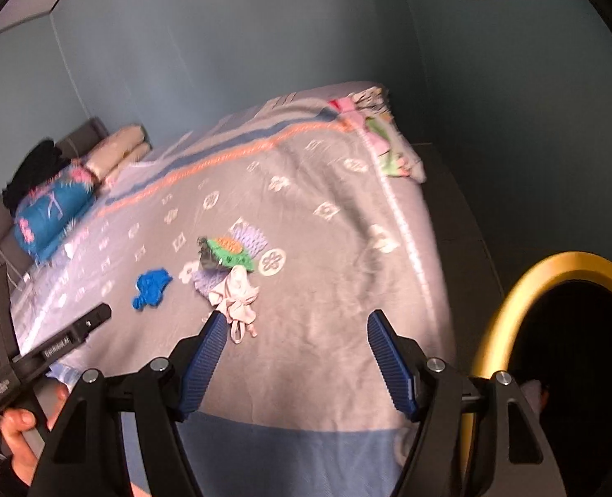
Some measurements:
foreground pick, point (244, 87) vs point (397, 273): point (397, 273)
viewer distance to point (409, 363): 7.9 centimetres
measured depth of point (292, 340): 26.5 centimetres
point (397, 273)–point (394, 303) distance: 4.0 centimetres
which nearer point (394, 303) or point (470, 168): point (394, 303)
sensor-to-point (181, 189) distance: 64.4 centimetres
